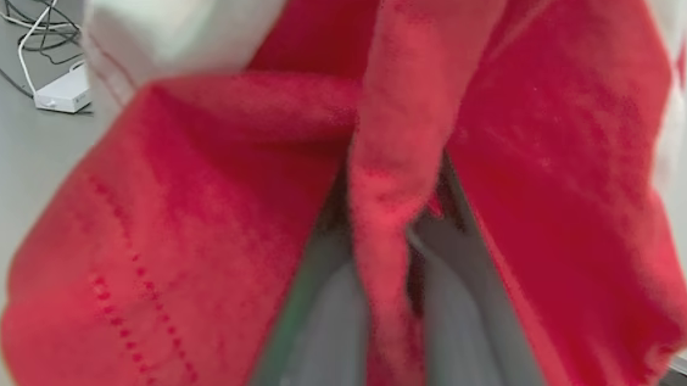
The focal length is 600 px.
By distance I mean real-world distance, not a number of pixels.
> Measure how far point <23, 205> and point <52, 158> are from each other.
14.3 cm
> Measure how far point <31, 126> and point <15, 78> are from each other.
23.7 cm
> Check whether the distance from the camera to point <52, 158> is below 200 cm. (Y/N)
Y
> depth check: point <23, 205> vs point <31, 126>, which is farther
Point <31, 126>
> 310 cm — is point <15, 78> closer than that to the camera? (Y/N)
Y
